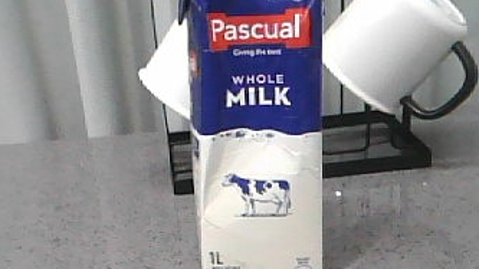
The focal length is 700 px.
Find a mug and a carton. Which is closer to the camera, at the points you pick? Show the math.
Mug: at (402, 26), depth ≈ 53.6 cm
Carton: at (252, 2), depth ≈ 36.7 cm
Depths: 36.7 < 53.6
Closer: carton
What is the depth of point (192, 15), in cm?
37.7
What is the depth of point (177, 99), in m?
0.551
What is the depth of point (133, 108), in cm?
78.6
